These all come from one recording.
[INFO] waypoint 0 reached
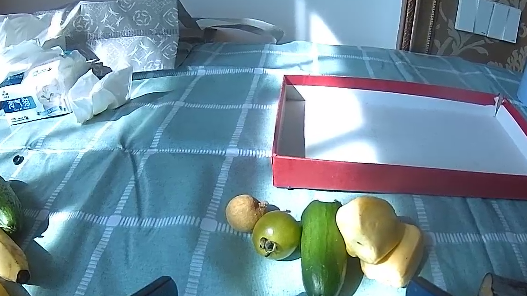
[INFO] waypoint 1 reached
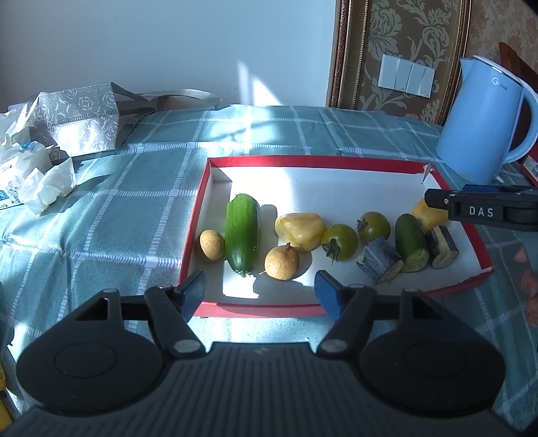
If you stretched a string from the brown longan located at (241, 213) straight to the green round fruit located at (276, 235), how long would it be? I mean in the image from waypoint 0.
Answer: Roughly 3.7 cm in a straight line.
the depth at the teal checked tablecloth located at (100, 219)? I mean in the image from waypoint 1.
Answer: Maybe 26.0 cm.
